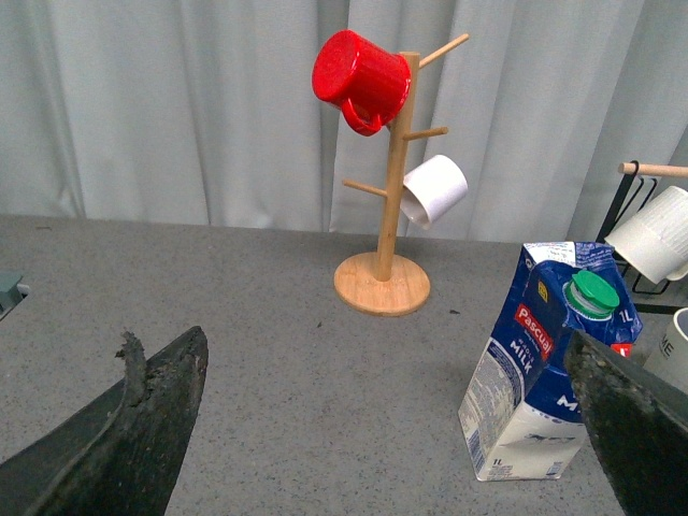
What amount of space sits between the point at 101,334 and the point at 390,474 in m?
0.345

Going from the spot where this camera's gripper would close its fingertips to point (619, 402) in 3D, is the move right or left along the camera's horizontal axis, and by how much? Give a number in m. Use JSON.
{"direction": "right", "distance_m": 0.043}

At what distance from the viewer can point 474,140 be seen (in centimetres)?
60.1

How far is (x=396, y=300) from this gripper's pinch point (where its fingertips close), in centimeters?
44.5

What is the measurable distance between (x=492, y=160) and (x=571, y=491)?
44.3cm

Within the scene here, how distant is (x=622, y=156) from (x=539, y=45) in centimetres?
22.7

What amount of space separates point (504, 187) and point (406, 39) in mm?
261

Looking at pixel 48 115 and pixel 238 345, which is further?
pixel 48 115

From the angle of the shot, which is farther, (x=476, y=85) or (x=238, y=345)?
(x=476, y=85)

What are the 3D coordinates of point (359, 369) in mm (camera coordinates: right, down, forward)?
(18, 112, 458)

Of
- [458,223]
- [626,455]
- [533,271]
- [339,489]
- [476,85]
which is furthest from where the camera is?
[458,223]

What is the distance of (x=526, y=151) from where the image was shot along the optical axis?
0.618 meters

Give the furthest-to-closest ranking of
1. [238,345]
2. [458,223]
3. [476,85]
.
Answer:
1. [458,223]
2. [476,85]
3. [238,345]

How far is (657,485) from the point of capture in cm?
7.4

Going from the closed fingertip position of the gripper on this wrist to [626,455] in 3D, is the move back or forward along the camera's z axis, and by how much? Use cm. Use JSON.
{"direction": "back", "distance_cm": 2.1}

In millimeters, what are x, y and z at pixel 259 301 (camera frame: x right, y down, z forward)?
(-105, 47, 541)

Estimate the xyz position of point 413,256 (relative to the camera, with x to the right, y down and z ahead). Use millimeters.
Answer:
(106, -12, 649)

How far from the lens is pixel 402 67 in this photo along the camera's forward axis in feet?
1.311

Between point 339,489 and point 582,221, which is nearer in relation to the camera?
point 339,489

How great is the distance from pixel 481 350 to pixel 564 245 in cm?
22.7

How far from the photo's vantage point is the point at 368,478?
35.9cm

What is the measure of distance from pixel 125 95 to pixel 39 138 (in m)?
0.162

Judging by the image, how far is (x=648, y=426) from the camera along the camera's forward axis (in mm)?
75

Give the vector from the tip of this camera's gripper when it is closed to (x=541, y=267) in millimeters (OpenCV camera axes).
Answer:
(119, -17, 177)

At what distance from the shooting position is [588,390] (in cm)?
9.1

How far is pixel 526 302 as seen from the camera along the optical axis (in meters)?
0.308

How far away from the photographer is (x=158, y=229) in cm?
66.9
